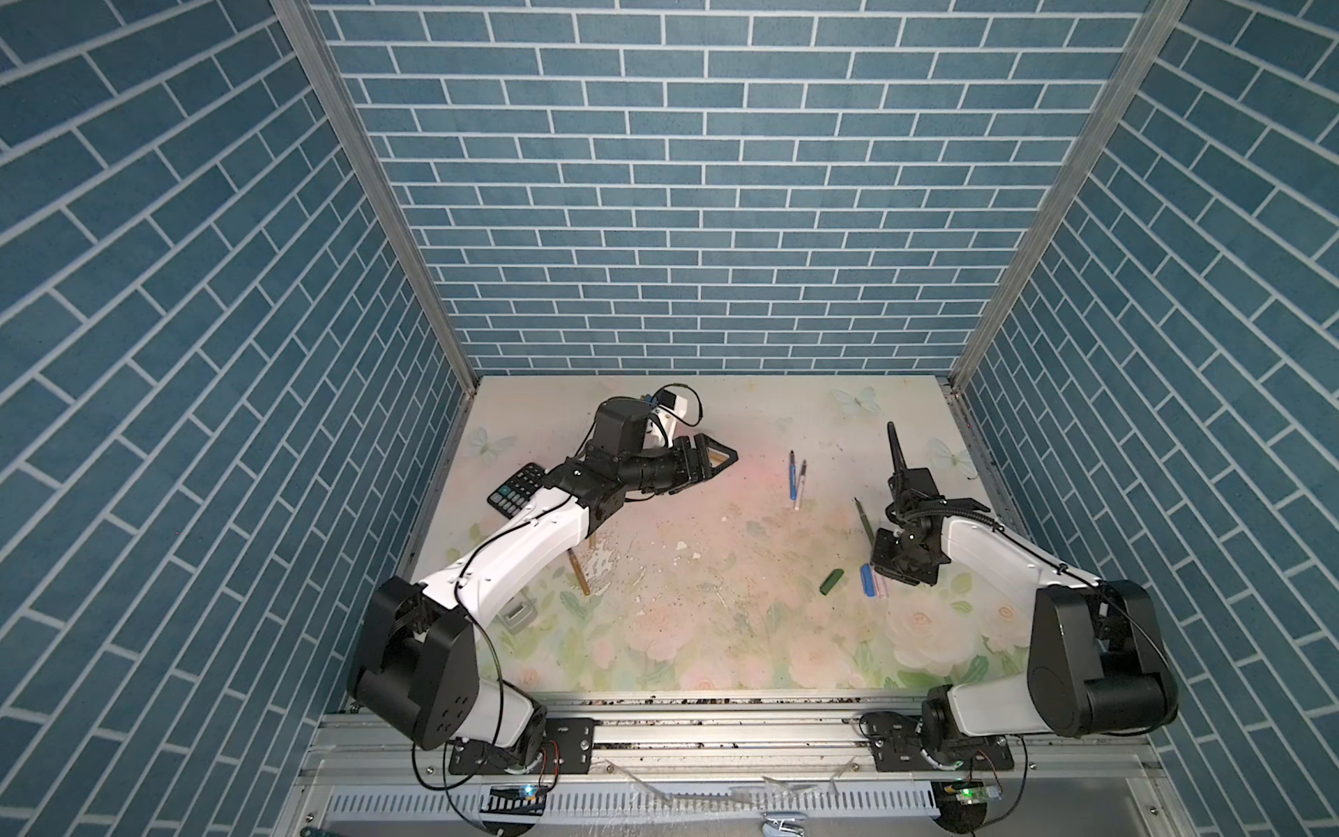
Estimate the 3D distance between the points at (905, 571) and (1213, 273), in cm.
55.9
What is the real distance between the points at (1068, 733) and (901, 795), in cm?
37.6
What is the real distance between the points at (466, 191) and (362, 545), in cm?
64.4
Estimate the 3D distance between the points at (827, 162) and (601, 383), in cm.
67.1
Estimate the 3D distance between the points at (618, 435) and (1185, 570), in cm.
78.5
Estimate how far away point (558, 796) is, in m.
0.72
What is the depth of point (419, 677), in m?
0.42
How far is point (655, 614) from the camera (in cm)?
88.1
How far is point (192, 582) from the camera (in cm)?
57.3
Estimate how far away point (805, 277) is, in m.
1.05
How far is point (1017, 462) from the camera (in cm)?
106.2
